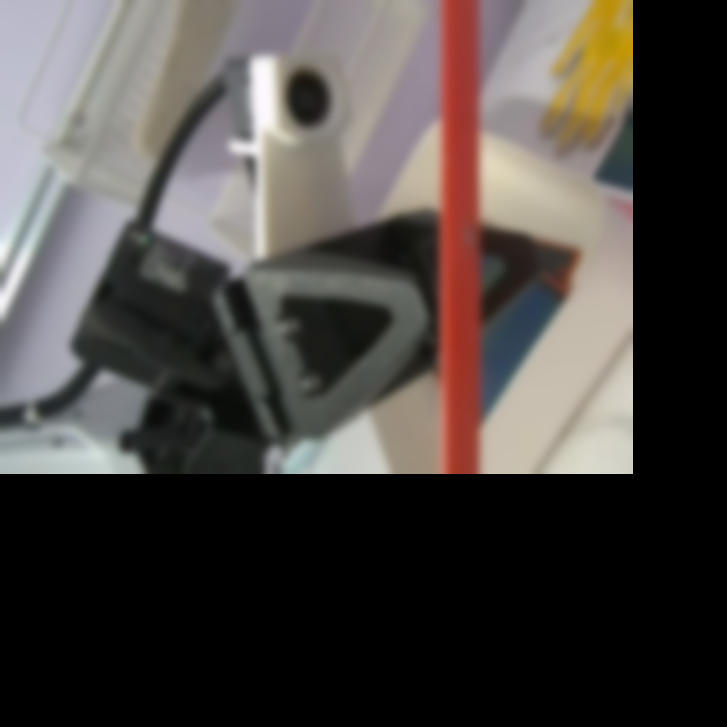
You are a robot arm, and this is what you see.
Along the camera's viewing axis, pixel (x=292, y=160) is 24.6 centimeters out.
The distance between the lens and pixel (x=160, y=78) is 55.7 centimeters.
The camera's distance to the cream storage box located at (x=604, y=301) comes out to 30.5 centimeters.
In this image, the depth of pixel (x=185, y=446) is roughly 33.0 centimeters.
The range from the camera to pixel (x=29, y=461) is 34.7 centimeters.
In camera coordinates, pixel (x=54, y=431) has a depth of 34.6 centimeters.
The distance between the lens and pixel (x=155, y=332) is 29.3 centimeters.
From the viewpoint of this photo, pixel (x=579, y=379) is 32.2 centimeters away.
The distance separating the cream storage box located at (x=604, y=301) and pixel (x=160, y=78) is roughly 43.9 centimeters.
